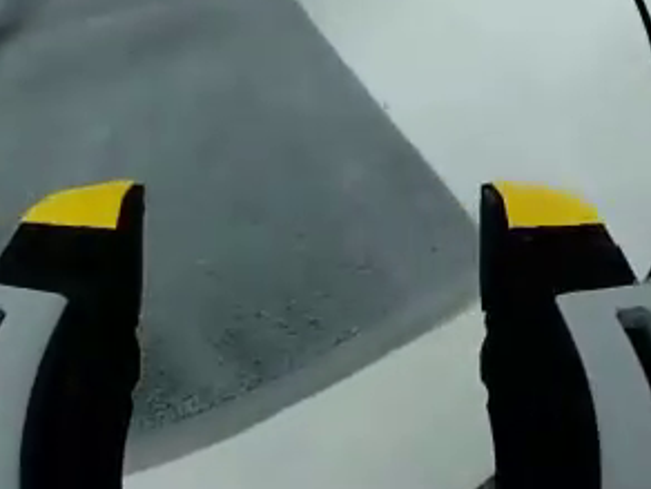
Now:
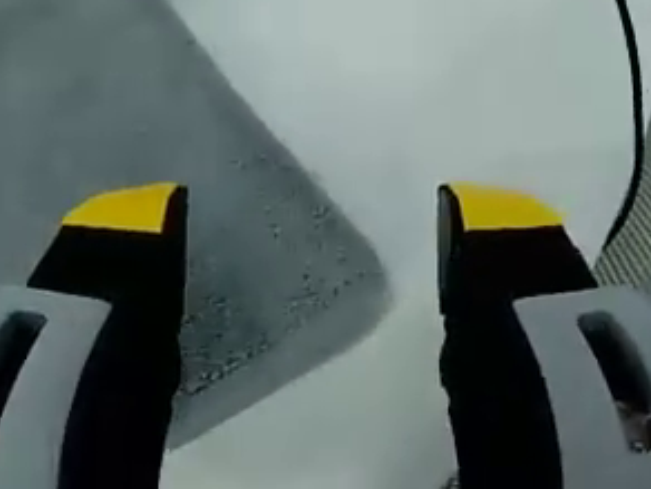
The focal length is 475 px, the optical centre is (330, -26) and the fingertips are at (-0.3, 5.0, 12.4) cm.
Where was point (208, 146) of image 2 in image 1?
[350, 143]
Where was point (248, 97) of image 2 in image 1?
[382, 105]
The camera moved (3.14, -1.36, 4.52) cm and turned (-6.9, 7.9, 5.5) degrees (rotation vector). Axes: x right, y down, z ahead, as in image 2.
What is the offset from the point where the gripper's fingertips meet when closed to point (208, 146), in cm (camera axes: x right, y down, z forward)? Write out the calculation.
Match in image 1: (350, 143)
Lens distortion: too large to triangulate
Depth ≈ 16.0 cm
Right of the camera ≈ -4.4 cm
Down from the camera ≈ 6.2 cm
Offset = (right, down, depth) - fingertips = (-4.4, 6.2, 16.0) - (-0.3, 5.0, 12.4) = (-4.1, 1.2, 3.6) cm
If I closed now, would that point be between the fingertips? no
